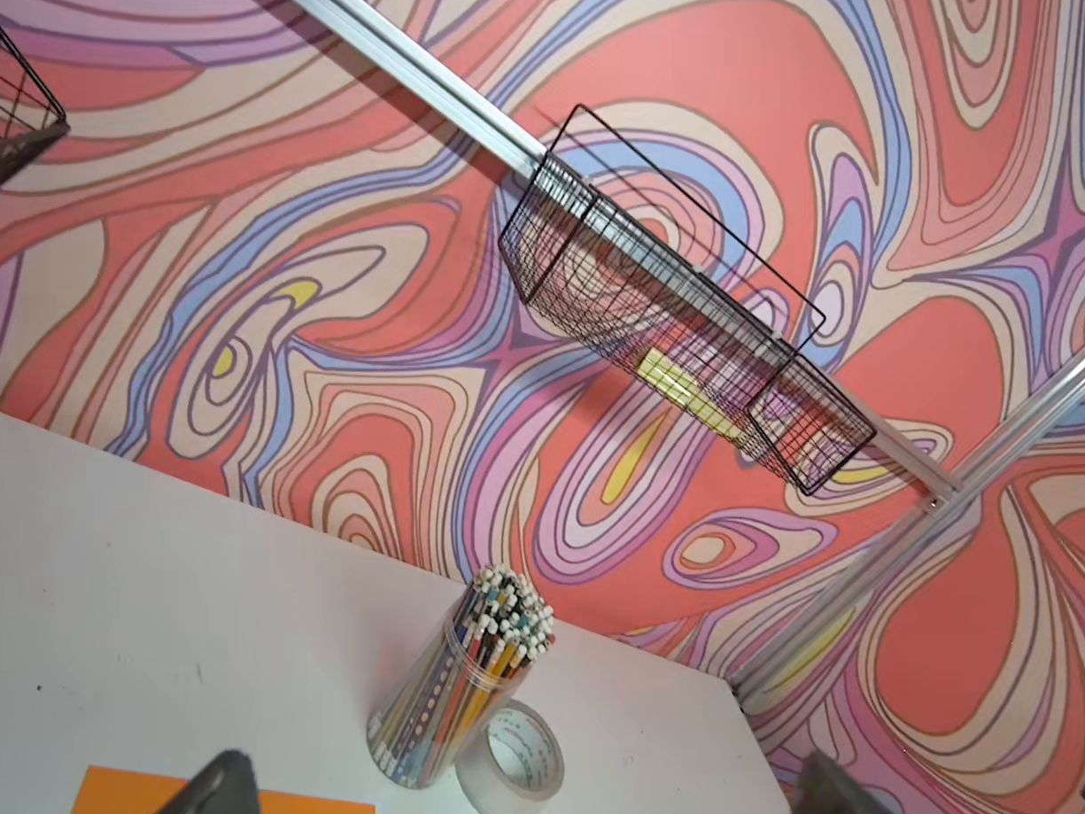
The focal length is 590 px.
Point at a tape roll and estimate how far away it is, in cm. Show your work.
Location: (496, 768)
Endpoints: (475, 808), (547, 726)
Span in pixels = √((547 − 475)² + (808 − 726)²) = 109 px
Actual span ≈ 10.4 cm
Depth = focal length × actual span / span in pixels = 590 × 10.4 / 109 = 56.3 cm
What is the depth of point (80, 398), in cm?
59.2
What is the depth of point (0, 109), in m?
0.47
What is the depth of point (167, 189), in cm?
52.1
